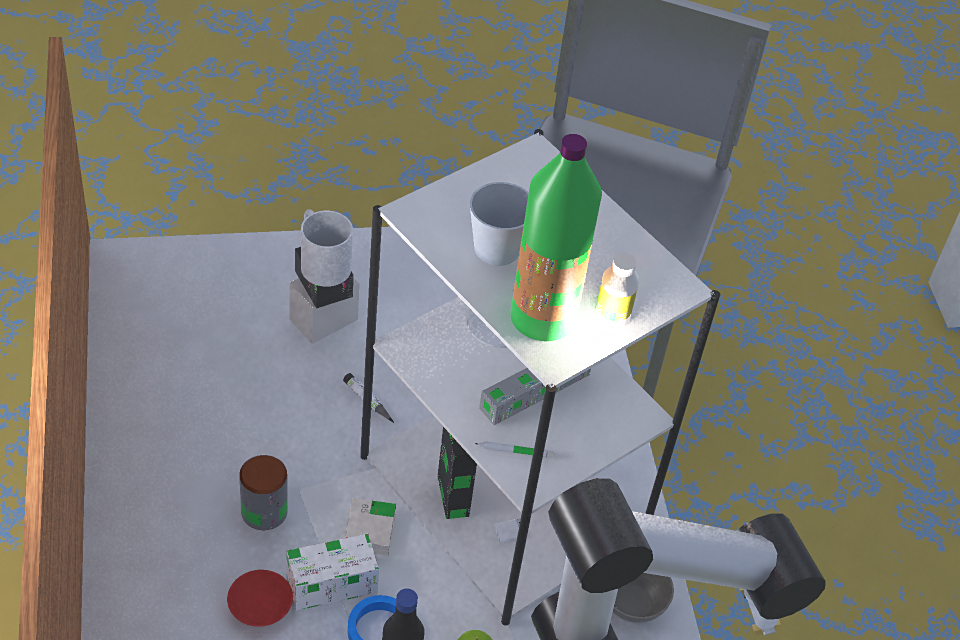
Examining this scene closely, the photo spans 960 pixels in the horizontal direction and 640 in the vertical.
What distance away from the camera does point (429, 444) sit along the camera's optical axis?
265.2 centimetres

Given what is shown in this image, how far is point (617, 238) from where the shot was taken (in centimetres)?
219.6

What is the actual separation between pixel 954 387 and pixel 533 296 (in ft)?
6.72

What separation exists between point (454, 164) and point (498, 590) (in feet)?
5.97

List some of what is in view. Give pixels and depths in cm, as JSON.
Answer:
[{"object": "cup", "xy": [498, 221], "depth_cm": 216.7}]

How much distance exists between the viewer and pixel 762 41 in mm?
3229

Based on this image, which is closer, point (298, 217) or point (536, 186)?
point (536, 186)

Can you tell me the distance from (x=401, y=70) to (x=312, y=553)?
2.17 meters

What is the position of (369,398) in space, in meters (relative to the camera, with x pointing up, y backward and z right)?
(-0.124, -2.506, -0.175)

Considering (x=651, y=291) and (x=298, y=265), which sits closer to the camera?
(x=651, y=291)

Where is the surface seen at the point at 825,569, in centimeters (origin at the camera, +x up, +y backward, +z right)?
(-53.3, -338.2, 73.8)

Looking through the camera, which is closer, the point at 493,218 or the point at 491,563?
the point at 493,218

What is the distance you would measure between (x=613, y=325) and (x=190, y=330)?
97.7 centimetres

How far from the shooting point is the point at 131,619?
7.877 feet

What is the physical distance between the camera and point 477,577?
249.1 centimetres

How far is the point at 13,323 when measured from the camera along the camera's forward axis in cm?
362.9

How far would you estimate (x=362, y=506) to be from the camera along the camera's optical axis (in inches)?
99.80

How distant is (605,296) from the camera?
2.05 meters
